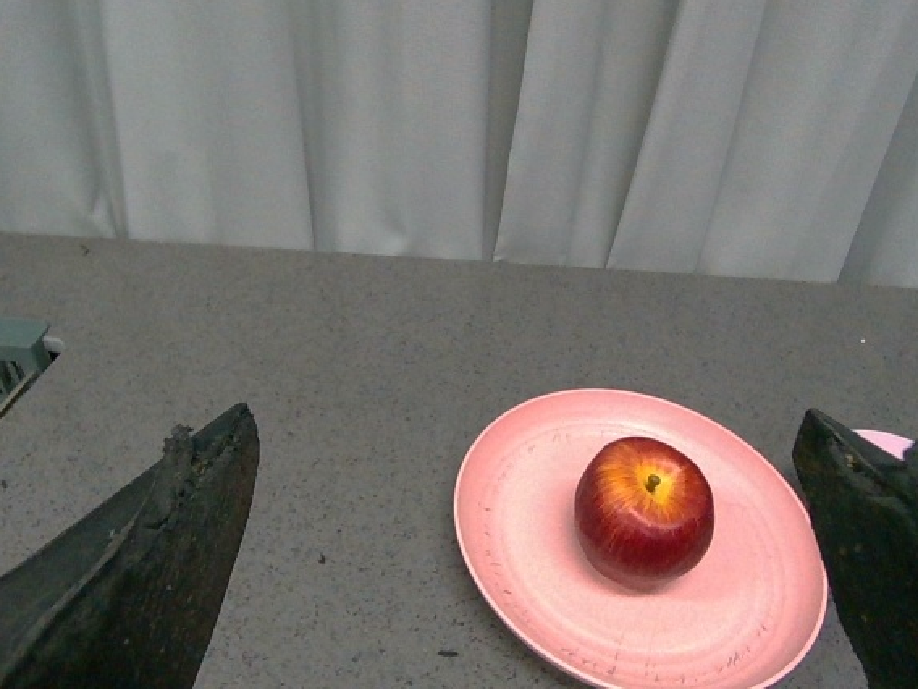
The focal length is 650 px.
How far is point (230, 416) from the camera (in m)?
0.094
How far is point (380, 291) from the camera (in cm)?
64.1
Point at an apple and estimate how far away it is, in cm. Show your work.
Pixel: (644, 498)
Edge pixels: (611, 579), (675, 450)
Apparent size = √((675 - 611)² + (579 - 450)²) = 144 px
Actual size ≈ 8.1 cm
Distance from the camera = focal length × actual size / apparent size = 650 × 8.1 / 144 = 36.6 cm
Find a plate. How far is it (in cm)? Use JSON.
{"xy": [729, 625], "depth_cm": 36.5}
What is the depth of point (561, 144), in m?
0.633
